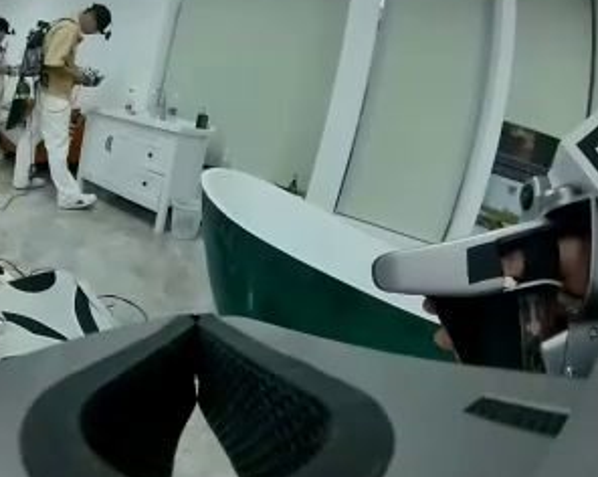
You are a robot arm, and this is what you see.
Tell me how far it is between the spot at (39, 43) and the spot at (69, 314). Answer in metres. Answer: 2.0 metres.
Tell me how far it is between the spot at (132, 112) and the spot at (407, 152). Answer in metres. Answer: 2.3 metres.
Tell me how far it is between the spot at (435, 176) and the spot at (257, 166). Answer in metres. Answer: 1.3 metres.
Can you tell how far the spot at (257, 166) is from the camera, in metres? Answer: 2.5 metres.
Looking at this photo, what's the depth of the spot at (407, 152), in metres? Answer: 2.2 metres.
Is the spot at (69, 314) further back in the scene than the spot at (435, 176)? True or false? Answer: False.
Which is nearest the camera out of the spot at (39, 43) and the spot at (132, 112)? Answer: The spot at (39, 43).
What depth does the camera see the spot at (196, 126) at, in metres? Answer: 2.1 metres.
